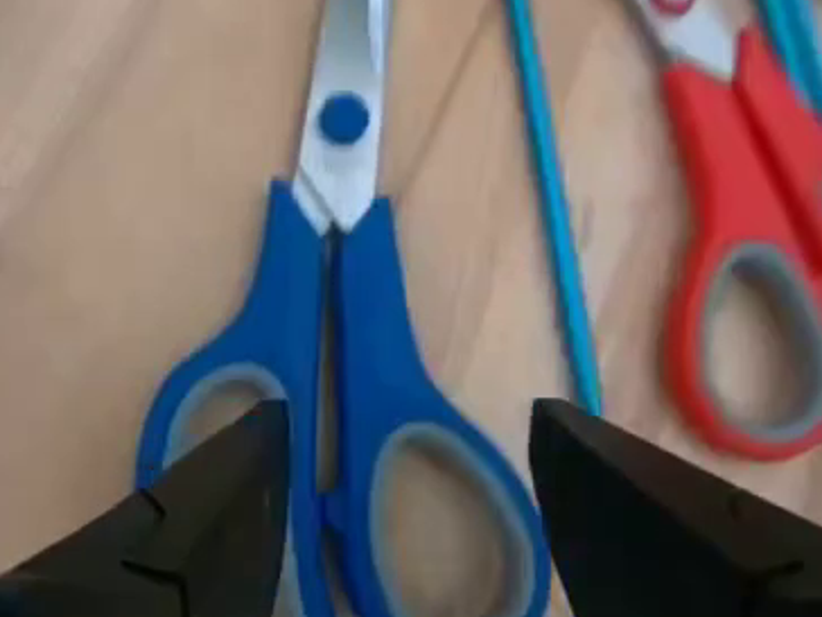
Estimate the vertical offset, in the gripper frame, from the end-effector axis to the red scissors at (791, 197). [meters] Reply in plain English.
The TCP, moving up or down in gripper coordinates to center on the red scissors at (791, 197), needs to go 0.021 metres up.
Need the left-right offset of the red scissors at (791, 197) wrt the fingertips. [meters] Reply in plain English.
Around 0.090 metres to the right.
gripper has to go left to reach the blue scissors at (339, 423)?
yes
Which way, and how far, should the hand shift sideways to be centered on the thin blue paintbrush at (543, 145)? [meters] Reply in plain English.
For the thin blue paintbrush at (543, 145): 0.034 metres to the right.
